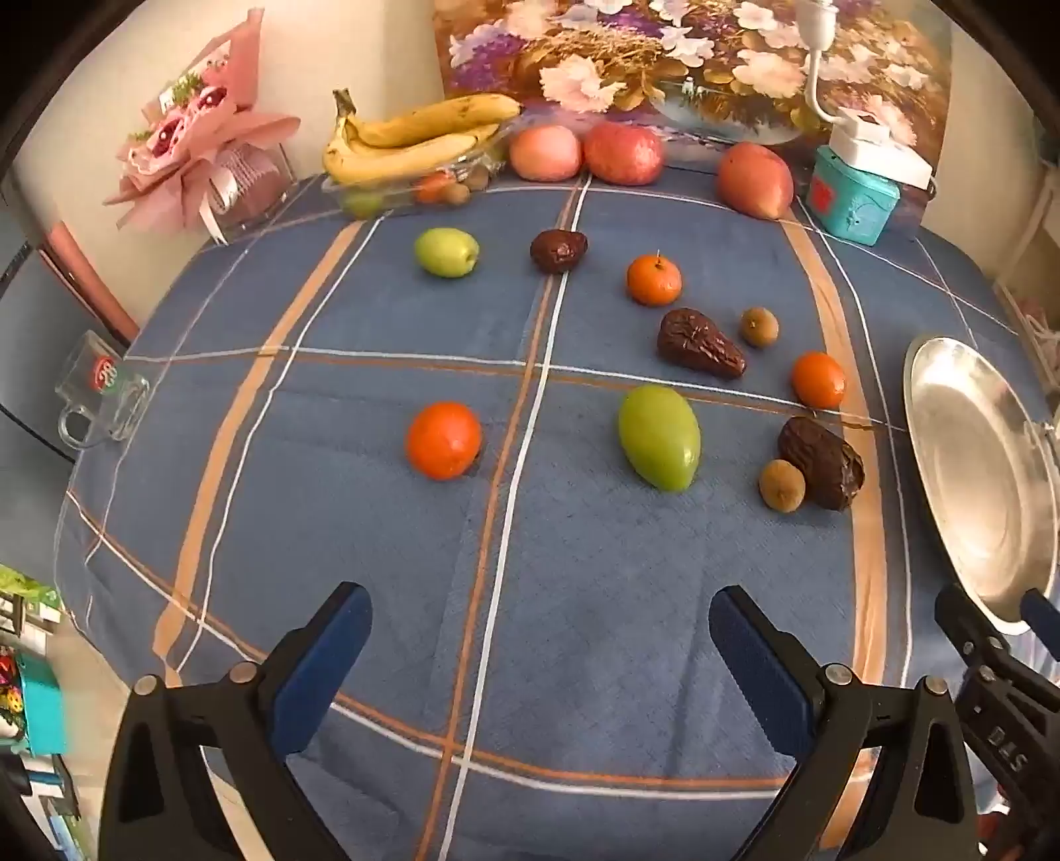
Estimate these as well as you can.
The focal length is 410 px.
(1) Seen from the wrist camera, is moving the large green fruit located at (656, 420) toward the small green fruit located at (447, 252) a move to the right or to the left? Answer in JSON.
Solution: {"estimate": "left"}
(2) If the fingers spread to 5.4 cm, is the tangerine located at (443, 438) narrow enough for them? Answer in JSON.
Solution: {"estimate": true}
(3) Assuming the large green fruit located at (656, 420) stays put, should the small green fruit located at (447, 252) be carried down or up in the picture to reach it? Answer in JSON.
Solution: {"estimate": "down"}
(4) Compared to the small green fruit located at (447, 252), which way vertically is the tangerine located at (443, 438) in the image, down or up? Answer in JSON.
Solution: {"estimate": "down"}
(5) To get the tangerine located at (443, 438) over to the large green fruit located at (656, 420), would it have to go right or left in the image? Answer in JSON.
Solution: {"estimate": "right"}
(6) With an aperture of 2 cm, is the gripper wide enough for the large green fruit located at (656, 420)? Answer in JSON.
Solution: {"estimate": false}
